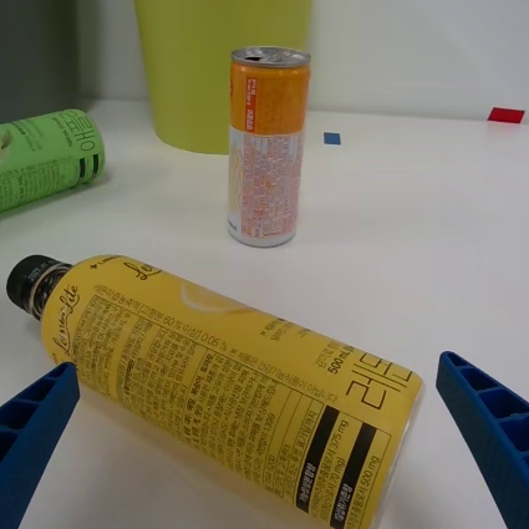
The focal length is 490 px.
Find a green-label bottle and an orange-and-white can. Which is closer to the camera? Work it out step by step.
Green-label bottle: pixel (23, 161), depth: about 36.7 cm
Orange-and-white can: pixel (266, 146), depth: about 31.7 cm
Comparison: 31.7 < 36.7
Closer: orange-and-white can
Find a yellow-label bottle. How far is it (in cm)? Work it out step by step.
Position in the image: (223, 387)
Edges: (177, 438), (233, 300)
Apparent size = sqrt((233 - 177)^2 + (438 - 300)^2) = 149 px
Actual size: about 5.9 cm
Depth = focal length * actual size / apparent size = 490 * 5.9 / 149 = 19.4 cm
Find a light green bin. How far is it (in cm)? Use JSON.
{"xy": [220, 10], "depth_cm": 42.7}
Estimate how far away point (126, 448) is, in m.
0.217
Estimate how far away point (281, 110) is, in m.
0.306
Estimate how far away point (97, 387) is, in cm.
21.3
